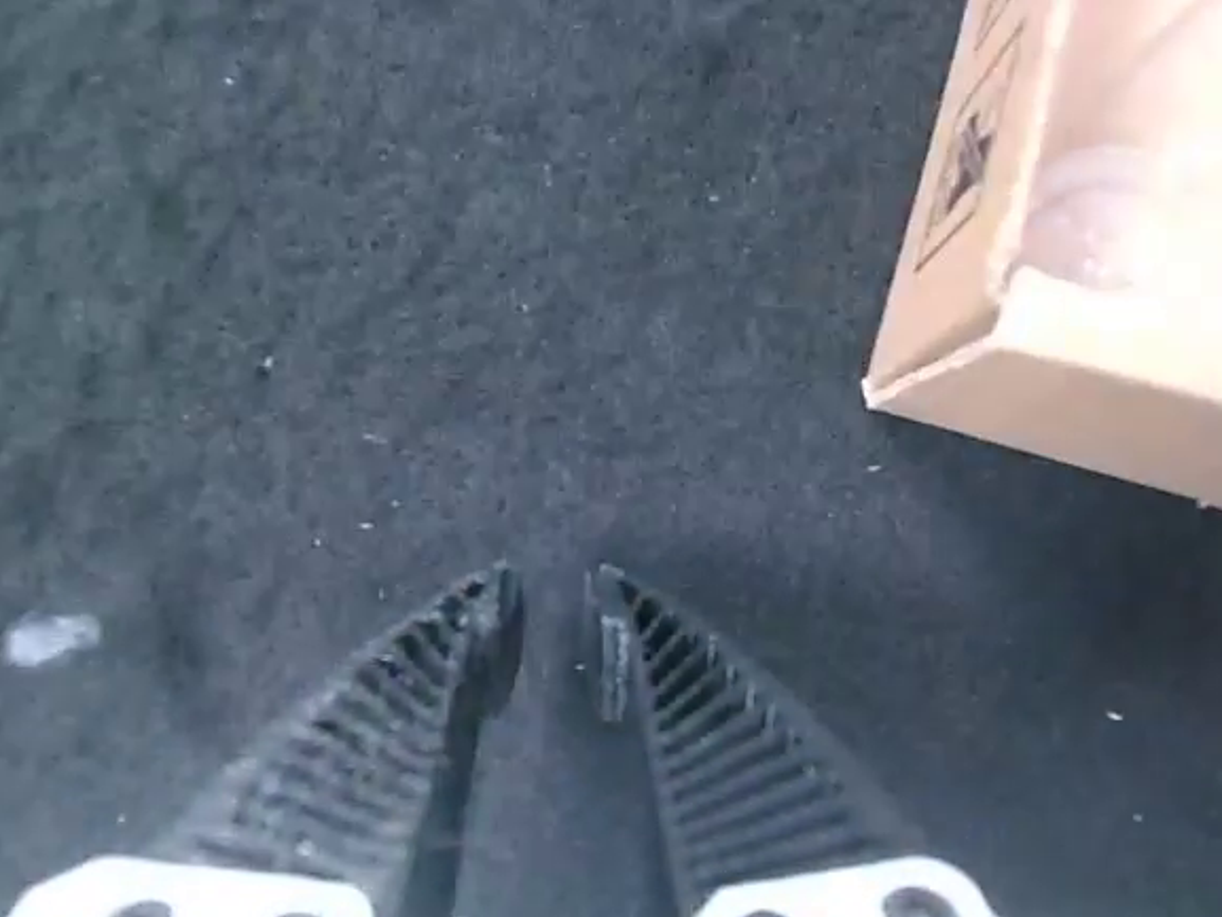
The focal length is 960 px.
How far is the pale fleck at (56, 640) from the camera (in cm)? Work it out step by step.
Physical size ≈ 1.5 cm
Opposite edges: (3, 640), (100, 640)
Size in the image = 100 - 3 = 97 px
Depth = focal length × physical size / size in the image = 960 × 1.5 / 97 = 14.8 cm
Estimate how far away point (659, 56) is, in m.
0.149
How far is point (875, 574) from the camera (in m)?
0.141
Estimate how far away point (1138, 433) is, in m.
0.112
